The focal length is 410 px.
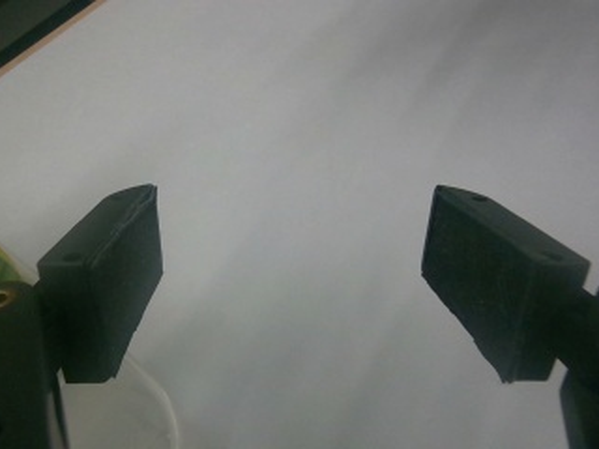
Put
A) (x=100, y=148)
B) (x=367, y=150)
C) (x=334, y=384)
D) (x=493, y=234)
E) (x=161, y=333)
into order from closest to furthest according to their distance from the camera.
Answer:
1. (x=493, y=234)
2. (x=334, y=384)
3. (x=161, y=333)
4. (x=367, y=150)
5. (x=100, y=148)

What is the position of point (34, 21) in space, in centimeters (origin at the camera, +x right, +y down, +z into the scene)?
(-104.0, -79.9, 150.7)

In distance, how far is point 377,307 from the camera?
174 millimetres

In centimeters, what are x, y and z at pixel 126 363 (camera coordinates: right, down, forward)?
(-7.7, 6.2, 17.3)

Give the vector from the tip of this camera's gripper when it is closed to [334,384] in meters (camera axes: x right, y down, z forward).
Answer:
(0.017, 0.067, 0.051)

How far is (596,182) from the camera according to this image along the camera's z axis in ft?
0.64

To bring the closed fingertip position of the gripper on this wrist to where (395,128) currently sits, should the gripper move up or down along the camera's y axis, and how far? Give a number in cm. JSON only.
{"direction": "up", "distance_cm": 5.0}

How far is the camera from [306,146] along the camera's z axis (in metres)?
0.24

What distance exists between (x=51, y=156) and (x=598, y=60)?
1.149 feet

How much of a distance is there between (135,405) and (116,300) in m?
0.11

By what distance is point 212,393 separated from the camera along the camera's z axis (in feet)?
0.53

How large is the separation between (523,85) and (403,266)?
0.14m

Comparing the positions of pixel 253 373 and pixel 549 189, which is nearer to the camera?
pixel 253 373

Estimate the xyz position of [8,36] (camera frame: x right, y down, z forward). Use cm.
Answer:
(-110.6, -71.7, 145.1)

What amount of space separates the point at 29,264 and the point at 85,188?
0.190 feet

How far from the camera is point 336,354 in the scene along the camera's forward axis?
16.5cm

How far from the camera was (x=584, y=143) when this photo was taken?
0.21 metres

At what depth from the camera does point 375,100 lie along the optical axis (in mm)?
253

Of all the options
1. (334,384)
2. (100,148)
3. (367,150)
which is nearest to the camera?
(334,384)

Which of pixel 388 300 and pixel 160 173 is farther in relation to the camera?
pixel 160 173

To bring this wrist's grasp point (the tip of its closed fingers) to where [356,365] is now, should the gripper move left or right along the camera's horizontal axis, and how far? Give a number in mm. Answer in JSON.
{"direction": "right", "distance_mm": 26}

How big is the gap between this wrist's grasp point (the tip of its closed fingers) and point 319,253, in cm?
8.9

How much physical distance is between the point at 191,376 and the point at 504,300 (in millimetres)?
130

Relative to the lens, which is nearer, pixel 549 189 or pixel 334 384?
pixel 334 384

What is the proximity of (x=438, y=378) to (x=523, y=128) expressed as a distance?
14.2cm

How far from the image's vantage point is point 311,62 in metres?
0.29

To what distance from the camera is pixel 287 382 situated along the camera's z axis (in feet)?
0.53
